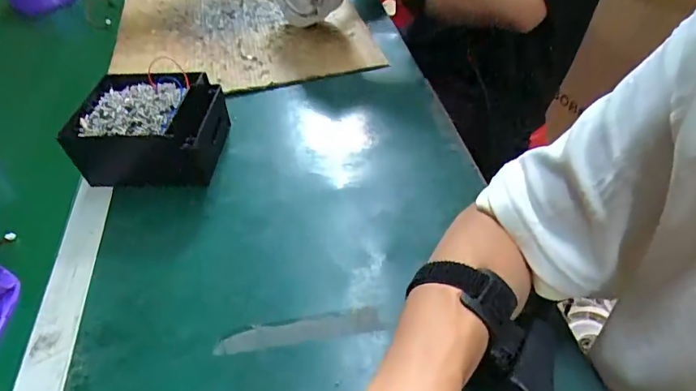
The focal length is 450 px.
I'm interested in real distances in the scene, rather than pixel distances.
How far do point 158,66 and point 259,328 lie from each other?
14.04 inches

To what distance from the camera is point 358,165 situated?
1.697 feet

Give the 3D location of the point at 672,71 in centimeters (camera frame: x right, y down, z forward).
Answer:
(16.3, -6.2, 22.8)

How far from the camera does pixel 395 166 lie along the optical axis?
51.9 centimetres

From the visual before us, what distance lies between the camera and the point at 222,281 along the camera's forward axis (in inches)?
16.66

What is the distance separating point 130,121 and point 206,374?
28.7 centimetres

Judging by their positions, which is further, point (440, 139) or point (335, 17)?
point (335, 17)

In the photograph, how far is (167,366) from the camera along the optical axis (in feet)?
1.21

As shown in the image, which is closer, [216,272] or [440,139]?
[216,272]

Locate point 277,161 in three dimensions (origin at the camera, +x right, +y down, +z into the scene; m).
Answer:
(-0.085, -0.041, 0.543)

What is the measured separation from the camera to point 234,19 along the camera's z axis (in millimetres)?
874

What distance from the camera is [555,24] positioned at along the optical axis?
63.1cm

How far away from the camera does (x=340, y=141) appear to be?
0.56 metres

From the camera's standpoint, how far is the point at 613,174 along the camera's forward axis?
0.26 metres

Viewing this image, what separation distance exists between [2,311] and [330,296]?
29.8cm

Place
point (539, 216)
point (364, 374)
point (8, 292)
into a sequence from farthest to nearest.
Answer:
point (8, 292), point (364, 374), point (539, 216)

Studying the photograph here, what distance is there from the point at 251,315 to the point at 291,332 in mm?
40

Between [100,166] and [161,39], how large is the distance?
0.40m

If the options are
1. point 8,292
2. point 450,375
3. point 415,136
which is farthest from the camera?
point 415,136

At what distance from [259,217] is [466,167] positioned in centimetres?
24.4

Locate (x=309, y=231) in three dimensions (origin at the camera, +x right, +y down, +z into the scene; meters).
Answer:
(-0.039, 0.037, 0.460)

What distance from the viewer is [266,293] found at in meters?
0.40
